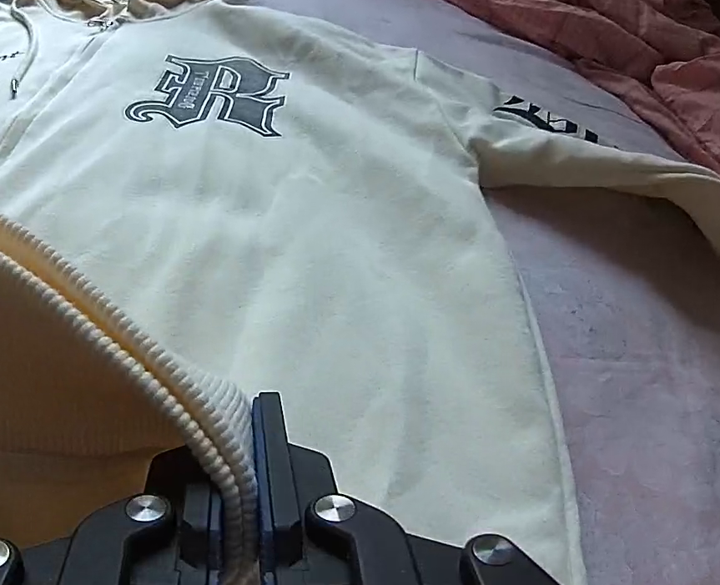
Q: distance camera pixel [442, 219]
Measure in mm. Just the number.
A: 282
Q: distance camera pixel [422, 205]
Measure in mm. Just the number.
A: 290
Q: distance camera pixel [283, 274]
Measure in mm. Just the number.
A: 240
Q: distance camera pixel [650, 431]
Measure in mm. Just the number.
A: 232
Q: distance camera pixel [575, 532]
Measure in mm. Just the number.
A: 171
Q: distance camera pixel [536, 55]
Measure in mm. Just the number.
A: 601
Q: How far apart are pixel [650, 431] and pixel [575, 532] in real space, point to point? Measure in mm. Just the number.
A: 94
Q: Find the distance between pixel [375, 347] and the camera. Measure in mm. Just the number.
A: 218
